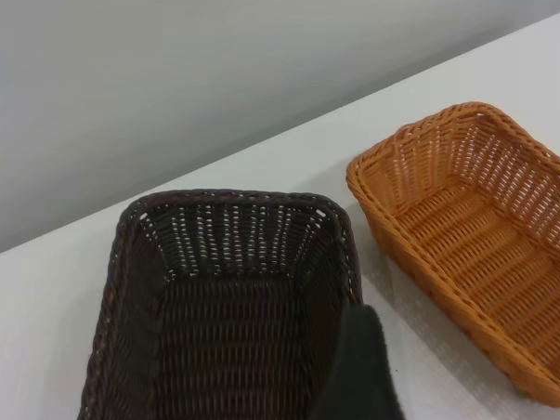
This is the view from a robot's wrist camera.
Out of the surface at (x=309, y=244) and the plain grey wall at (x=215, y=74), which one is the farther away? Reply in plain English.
The plain grey wall at (x=215, y=74), it's more distant.
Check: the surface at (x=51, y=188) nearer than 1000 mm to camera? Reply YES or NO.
YES
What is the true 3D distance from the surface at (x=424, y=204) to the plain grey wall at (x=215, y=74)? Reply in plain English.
Around 278 mm, point to point.
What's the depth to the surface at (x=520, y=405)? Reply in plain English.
Roughly 492 mm from the viewpoint.
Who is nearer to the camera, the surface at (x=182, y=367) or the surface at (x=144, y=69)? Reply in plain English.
That would be the surface at (x=182, y=367).
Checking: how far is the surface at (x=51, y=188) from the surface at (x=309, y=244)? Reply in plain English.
It comes to 306 mm.
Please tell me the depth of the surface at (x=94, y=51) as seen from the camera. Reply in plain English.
Around 552 mm.
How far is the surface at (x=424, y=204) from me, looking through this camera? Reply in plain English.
Its depth is about 626 mm.
